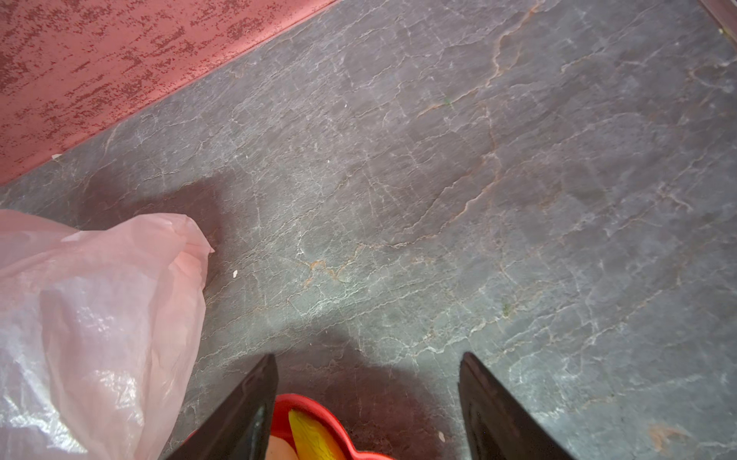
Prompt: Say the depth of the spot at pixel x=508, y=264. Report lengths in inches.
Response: About 7.9 in.

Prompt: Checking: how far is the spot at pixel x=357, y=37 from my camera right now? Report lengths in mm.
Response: Roughly 300 mm from the viewpoint.

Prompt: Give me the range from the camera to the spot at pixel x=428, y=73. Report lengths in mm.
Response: Around 260 mm.

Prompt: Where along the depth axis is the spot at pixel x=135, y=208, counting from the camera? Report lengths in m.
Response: About 0.352 m.

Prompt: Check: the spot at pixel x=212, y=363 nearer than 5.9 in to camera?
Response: No.

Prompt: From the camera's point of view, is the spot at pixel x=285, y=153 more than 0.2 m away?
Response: Yes.

